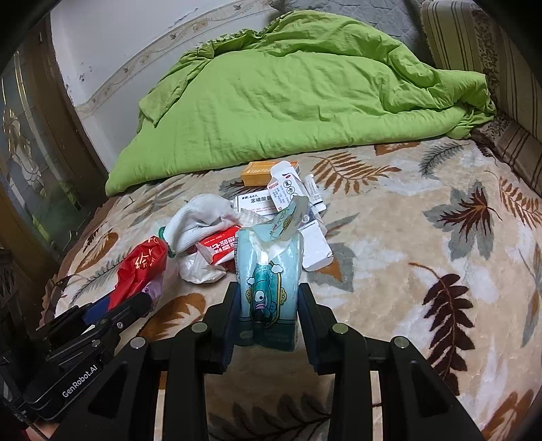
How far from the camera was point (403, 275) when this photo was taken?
0.554 ft

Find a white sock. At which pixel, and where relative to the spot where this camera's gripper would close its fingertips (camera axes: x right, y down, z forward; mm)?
(200, 221), offset (-77, -52, 97)

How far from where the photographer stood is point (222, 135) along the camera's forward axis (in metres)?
0.444

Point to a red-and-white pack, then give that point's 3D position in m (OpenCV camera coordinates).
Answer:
(220, 244), at (-0.052, 0.011, 0.227)

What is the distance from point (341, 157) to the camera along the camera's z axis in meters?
0.366

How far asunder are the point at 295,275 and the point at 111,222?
57.2 cm

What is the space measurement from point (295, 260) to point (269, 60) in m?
0.648

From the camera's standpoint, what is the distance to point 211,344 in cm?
7.2

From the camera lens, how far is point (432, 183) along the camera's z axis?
0.246 m

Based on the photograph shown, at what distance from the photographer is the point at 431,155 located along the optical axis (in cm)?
29.6

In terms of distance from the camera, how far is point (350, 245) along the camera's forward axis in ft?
0.715

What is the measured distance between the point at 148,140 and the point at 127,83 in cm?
57.5

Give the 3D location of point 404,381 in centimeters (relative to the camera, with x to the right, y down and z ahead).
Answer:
(4.4, 4.7, 4.3)

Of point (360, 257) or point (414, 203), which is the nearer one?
point (360, 257)

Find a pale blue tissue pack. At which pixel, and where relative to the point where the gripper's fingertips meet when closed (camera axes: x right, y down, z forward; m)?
[267, 284], offset (-0.001, -0.009, -0.018)

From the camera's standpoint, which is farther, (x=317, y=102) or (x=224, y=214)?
(x=317, y=102)

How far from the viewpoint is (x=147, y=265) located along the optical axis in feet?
0.503

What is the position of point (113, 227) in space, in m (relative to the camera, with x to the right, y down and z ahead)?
(-0.397, -0.019, 0.431)

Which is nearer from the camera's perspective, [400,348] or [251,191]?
[400,348]

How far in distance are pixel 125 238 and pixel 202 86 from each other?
1.505 feet
